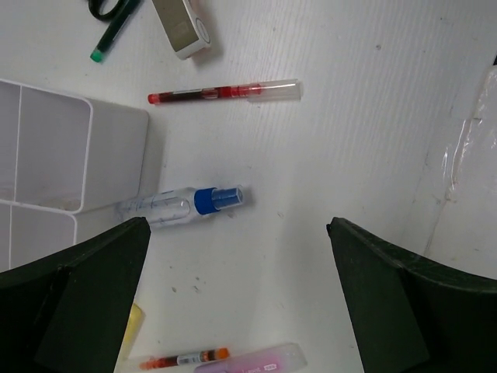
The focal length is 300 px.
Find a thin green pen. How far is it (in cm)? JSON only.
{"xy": [101, 50], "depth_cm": 29.6}
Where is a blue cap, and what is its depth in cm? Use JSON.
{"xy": [211, 200], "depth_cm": 25.8}
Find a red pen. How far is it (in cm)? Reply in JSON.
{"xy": [280, 89], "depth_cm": 24.7}
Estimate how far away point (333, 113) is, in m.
0.237
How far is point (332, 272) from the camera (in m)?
0.256
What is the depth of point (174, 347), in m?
0.328
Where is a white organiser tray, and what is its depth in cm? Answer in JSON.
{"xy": [71, 149], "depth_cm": 27.6}
